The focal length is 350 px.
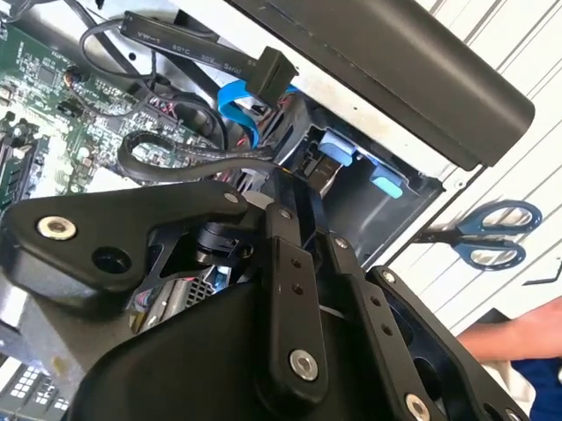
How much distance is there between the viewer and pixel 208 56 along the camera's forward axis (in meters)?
0.108

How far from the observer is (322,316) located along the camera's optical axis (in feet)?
0.303

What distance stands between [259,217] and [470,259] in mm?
343

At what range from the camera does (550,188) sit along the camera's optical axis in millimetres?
342

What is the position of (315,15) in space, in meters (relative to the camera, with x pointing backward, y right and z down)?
(-0.121, 0.012, -0.068)

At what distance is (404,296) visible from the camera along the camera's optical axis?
0.114m

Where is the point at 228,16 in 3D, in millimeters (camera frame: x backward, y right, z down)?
(-122, -19, -68)

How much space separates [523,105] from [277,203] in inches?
4.31

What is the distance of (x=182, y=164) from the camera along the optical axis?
0.312m

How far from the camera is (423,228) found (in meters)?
0.171

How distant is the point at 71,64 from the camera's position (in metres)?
0.270

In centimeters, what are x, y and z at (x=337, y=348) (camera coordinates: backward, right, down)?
(-8.4, 1.4, 3.3)

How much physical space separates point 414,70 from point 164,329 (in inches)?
4.86

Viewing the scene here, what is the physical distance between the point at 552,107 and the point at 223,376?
36.0cm

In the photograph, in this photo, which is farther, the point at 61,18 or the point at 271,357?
the point at 61,18

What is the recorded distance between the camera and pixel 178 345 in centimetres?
6.6

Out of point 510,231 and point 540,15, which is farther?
point 510,231

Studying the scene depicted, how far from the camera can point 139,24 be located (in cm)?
10.6

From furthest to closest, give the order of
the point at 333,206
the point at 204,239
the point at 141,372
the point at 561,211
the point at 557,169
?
the point at 561,211
the point at 557,169
the point at 333,206
the point at 204,239
the point at 141,372

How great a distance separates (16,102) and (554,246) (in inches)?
21.45

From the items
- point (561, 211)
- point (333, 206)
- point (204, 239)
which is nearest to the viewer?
point (204, 239)

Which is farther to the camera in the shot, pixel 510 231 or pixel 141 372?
pixel 510 231

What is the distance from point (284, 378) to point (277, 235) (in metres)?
0.053
